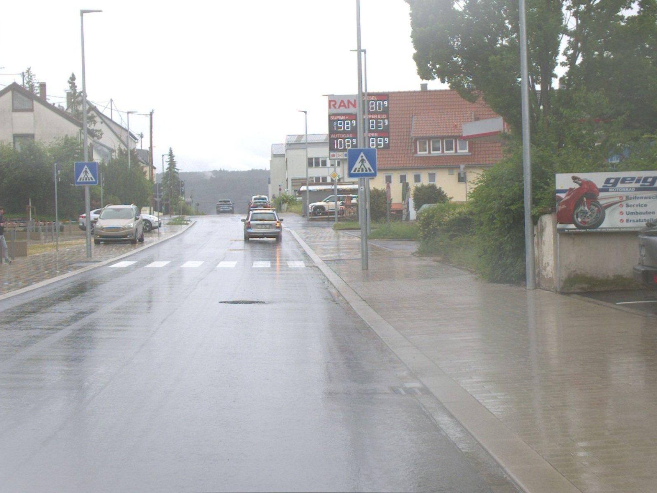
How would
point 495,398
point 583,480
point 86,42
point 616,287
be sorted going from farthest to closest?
point 86,42 > point 616,287 > point 495,398 > point 583,480

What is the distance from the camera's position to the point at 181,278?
4598 centimetres

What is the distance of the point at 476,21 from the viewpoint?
36756 millimetres

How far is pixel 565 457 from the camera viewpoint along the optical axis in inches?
349

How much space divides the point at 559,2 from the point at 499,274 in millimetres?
11409

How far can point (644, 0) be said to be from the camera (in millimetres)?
37632

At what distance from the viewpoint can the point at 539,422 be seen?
10.2 metres

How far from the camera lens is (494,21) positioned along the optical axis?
37070 millimetres

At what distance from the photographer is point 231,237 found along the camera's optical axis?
118ft

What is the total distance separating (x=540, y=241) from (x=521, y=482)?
56.1 ft

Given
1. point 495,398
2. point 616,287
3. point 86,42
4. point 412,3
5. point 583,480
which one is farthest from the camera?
point 86,42

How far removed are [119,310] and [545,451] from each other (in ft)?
123

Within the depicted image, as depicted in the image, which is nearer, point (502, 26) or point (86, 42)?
point (502, 26)

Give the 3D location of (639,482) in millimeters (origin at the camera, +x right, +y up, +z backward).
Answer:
(1744, -1315, -7933)

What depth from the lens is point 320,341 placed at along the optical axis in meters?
35.8

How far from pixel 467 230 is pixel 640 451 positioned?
3391cm

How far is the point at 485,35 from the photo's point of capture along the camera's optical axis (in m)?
37.1

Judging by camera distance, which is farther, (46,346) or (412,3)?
(46,346)

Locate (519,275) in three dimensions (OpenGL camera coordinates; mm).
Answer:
(3717, -550, -27430)

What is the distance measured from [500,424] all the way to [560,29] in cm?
2701

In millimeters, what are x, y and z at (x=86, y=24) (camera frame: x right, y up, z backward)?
(-7799, 7095, -45197)

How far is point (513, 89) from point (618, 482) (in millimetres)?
30057

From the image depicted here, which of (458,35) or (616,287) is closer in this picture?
(616,287)
